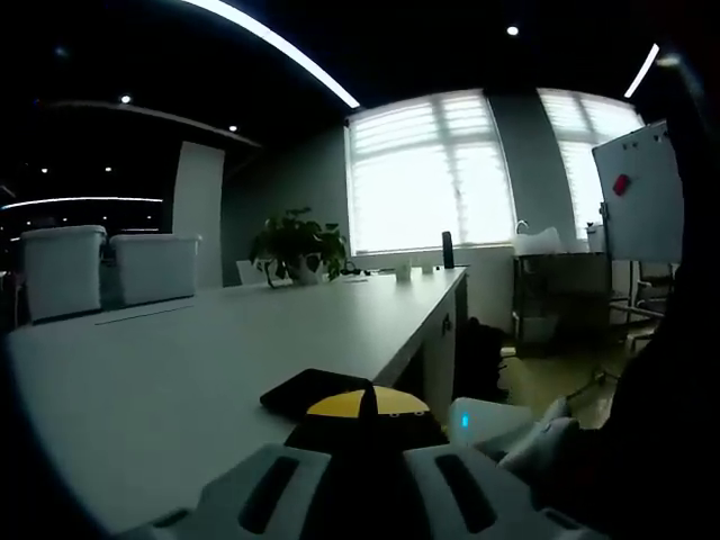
The actual distance between the long white desk at (225, 338) and the potted plant at (298, 242) is close to 0.69 m.
In camera coordinates, the point at (252, 142) has a depth of 2.74 m.
Of the potted plant at (298, 242) and the long white desk at (225, 338), the one in front from the camera's view is the long white desk.
The camera is separated from the point at (273, 194) by 3.09 m.
The camera is separated from the point at (191, 410) by 0.10 m.
Between the point at (429, 185) and the point at (296, 239), the object deeper in the scene is the point at (429, 185).
